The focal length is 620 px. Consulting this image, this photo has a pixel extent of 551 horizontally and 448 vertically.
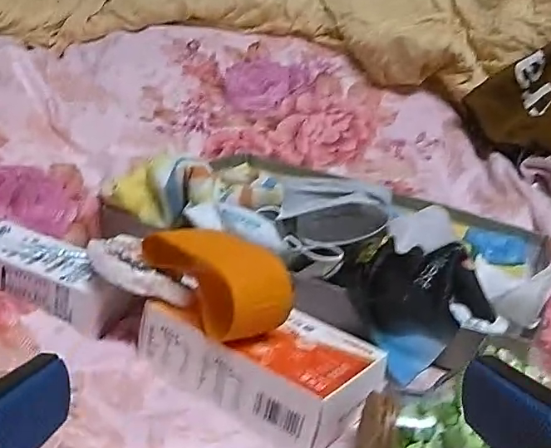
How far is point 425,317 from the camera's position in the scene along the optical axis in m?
0.384

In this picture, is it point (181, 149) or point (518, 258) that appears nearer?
point (518, 258)

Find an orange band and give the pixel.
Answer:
(227, 283)

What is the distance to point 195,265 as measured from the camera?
1.087 ft

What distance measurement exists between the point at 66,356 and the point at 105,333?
49 millimetres

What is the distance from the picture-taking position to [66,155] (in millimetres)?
623

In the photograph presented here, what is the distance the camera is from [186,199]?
19.36 inches

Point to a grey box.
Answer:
[468,220]

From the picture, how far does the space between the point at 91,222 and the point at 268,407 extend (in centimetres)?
24.3

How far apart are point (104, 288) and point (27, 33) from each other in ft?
2.128

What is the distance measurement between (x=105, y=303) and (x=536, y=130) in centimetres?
62.9

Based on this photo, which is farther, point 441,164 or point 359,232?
point 441,164

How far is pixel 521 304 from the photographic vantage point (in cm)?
40.1

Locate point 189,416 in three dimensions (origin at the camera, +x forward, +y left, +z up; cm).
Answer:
(31.7, 4.6, -10.3)

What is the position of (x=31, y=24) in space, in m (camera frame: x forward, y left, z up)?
(0.857, 0.373, 0.304)

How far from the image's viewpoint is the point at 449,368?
1.244 feet

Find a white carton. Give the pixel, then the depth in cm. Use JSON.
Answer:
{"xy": [36, 274], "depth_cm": 36.4}

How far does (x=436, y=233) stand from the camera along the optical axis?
398 millimetres

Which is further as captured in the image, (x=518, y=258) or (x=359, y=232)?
(x=518, y=258)

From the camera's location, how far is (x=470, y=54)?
0.866 metres

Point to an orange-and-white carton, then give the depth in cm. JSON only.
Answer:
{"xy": [268, 378], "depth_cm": 31.2}
